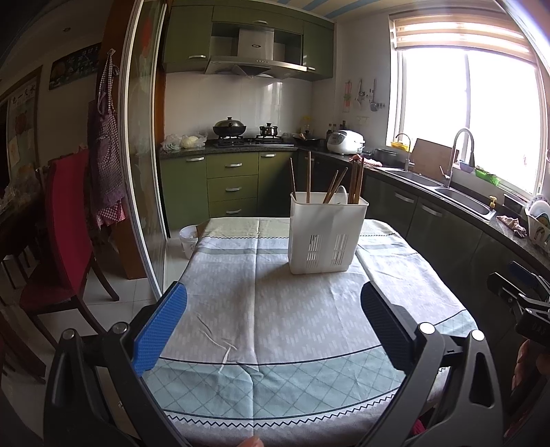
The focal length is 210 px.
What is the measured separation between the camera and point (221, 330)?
29.4 centimetres

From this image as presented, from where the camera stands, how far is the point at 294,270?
1.386ft

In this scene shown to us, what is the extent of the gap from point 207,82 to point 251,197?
4.443 ft

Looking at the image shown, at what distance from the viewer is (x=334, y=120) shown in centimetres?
201.5

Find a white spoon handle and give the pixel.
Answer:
(340,194)

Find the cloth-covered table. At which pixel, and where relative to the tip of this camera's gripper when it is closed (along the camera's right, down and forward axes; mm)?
(240, 309), offset (-56, 109, 208)

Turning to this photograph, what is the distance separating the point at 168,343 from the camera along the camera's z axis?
25.7 cm

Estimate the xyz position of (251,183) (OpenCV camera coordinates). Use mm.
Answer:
(-197, -382, 1920)

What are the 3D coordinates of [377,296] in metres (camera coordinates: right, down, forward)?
(0.051, 0.035, 0.090)

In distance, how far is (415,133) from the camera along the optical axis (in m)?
1.39

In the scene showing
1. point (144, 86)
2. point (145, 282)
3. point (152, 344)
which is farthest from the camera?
point (145, 282)

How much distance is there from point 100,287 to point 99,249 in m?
0.63

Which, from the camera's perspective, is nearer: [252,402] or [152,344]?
[152,344]

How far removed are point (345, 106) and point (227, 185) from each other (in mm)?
1483

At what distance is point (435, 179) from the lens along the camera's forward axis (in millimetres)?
1151

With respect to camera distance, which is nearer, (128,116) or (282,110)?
(128,116)

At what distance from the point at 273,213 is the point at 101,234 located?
1.78 metres

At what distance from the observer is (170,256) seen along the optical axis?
1.60 meters

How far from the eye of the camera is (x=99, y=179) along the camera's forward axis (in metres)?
0.82
